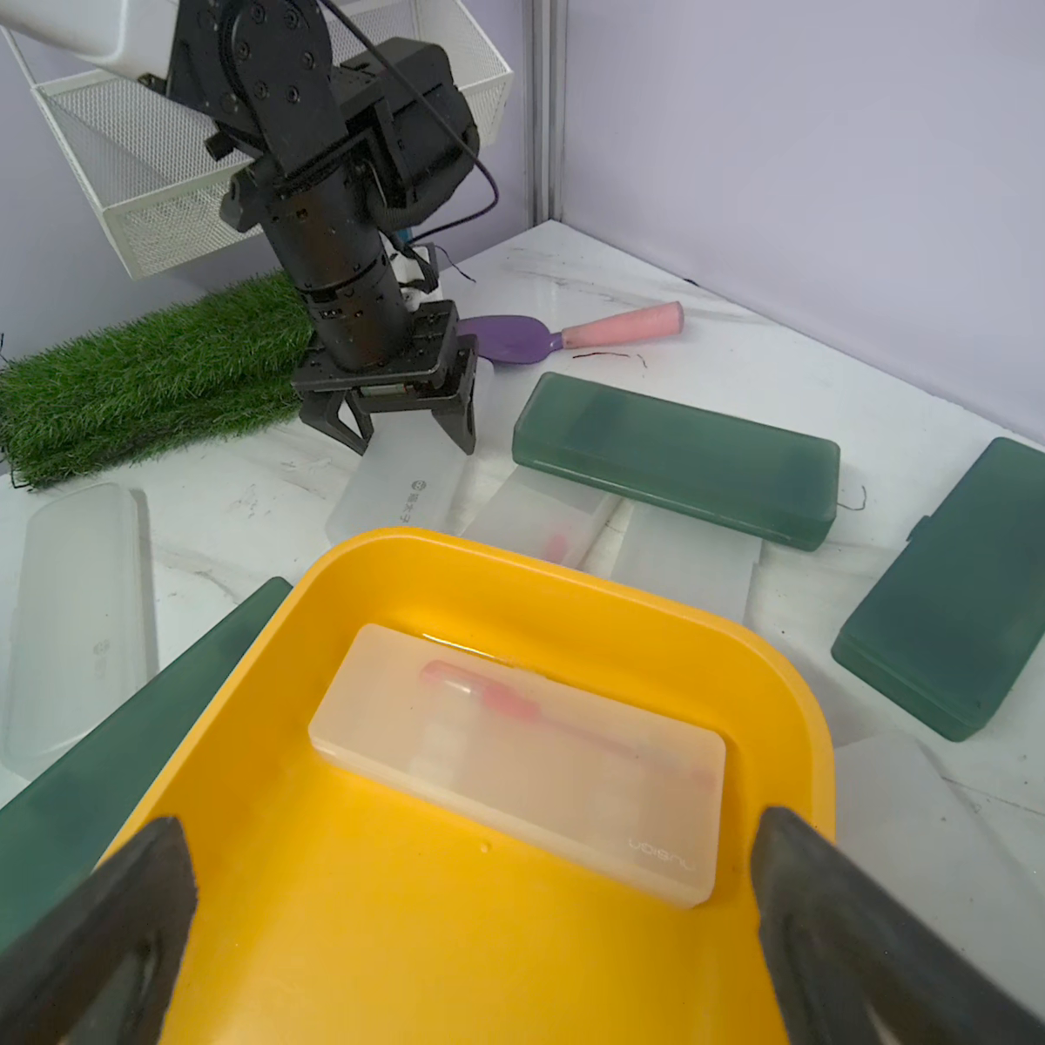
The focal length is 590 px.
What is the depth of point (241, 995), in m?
0.247
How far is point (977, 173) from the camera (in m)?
0.395
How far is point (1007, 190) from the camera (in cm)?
38.6
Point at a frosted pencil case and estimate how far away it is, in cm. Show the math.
Pixel: (518, 765)
Edge pixels: (338, 673), (720, 830)
Span in pixels = √((720 − 338)² + (830 − 673)²) = 413 px
True span ≈ 19.3 cm
Depth = focal length × true span ÷ span in pixels = 590 × 19.3 ÷ 413 = 27.6 cm
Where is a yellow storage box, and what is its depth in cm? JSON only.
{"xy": [496, 562], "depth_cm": 30.1}
